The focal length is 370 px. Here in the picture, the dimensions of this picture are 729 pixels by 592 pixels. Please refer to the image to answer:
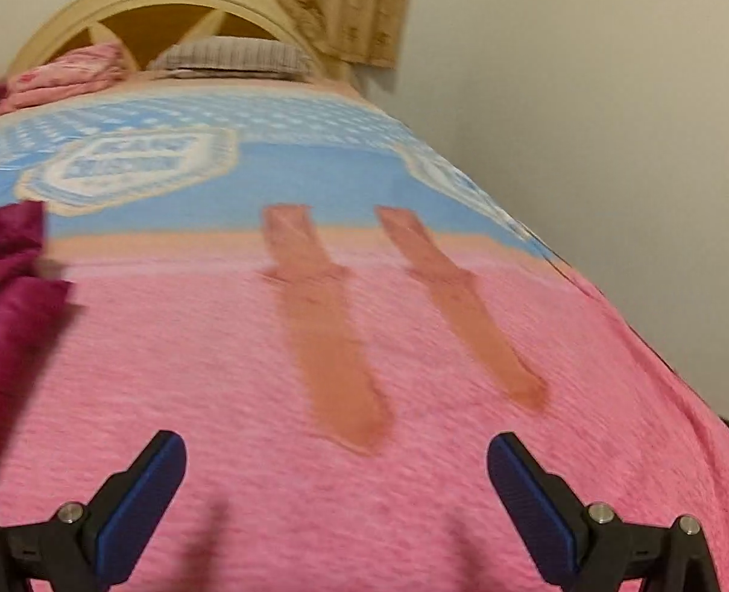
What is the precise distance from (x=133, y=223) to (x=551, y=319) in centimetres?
39.6

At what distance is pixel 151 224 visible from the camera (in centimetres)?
30.0

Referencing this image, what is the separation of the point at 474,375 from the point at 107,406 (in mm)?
216

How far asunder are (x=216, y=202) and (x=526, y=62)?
154.0 cm

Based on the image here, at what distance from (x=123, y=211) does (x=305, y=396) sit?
0.928 ft

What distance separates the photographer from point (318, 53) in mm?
1437

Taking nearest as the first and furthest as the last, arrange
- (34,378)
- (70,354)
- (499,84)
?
(34,378)
(70,354)
(499,84)

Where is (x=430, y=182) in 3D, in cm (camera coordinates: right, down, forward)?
(10.0, -17.0, 53.0)

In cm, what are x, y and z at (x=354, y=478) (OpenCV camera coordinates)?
(-0.3, 8.3, 15.3)

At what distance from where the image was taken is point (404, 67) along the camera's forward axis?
1.615 m

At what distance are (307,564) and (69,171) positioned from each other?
1.755 ft

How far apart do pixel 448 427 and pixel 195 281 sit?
7.75 inches

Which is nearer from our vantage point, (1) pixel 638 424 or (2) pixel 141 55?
(1) pixel 638 424

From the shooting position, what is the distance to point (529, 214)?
138.3cm

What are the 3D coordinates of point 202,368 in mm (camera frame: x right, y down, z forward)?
(-87, 38, 184)

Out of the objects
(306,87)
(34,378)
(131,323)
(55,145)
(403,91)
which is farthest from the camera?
(403,91)

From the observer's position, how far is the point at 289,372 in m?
0.196

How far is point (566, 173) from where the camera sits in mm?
1165

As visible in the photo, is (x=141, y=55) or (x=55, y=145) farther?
(x=141, y=55)

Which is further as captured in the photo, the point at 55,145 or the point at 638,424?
the point at 55,145

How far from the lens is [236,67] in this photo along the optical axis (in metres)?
1.140

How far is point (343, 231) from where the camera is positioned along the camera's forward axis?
34.3cm

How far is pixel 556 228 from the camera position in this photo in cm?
124.1
